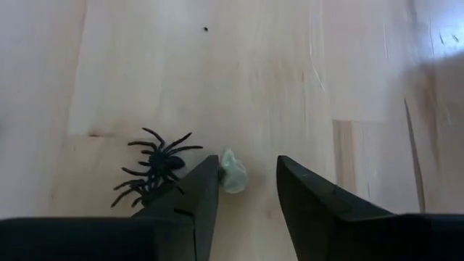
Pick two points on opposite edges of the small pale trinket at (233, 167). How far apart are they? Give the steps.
Physical size ≈ 1.9 cm
Opposite edges: (233, 153), (233, 193)
Size in the image = 193 − 153 = 40 px
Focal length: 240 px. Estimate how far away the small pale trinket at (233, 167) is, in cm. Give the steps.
Depth = focal length × physical size / size in the image = 240 × 1.9 / 40 = 11.4 cm
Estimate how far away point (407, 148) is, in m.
0.124
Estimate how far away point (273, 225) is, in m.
0.109
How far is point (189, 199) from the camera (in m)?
0.066
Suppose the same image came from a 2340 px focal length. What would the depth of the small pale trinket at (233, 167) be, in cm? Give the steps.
Depth = focal length × physical size / size in the image = 2340 × 1.9 / 40 = 111.2 cm
